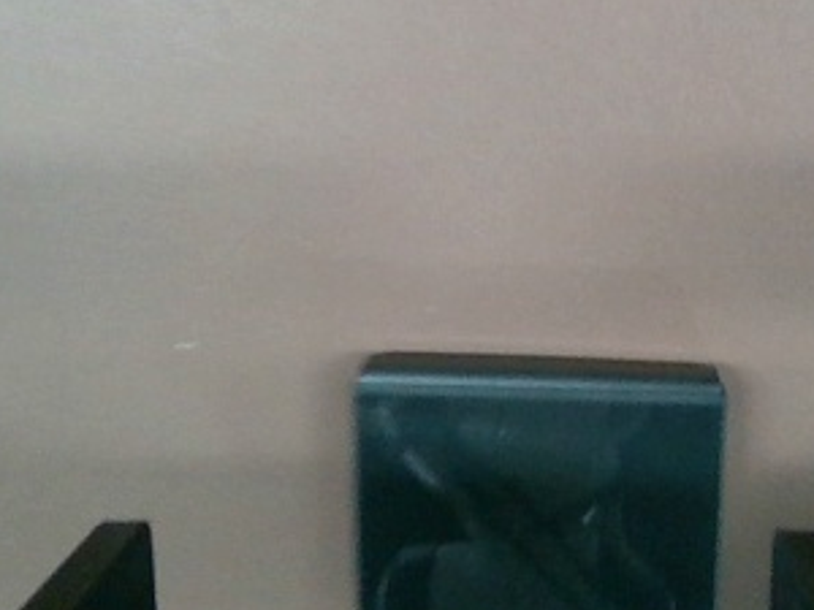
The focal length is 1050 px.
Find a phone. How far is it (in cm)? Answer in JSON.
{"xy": [535, 559], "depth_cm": 21.2}
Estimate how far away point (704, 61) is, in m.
0.21
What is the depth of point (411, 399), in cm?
20.9
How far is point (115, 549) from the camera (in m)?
0.14
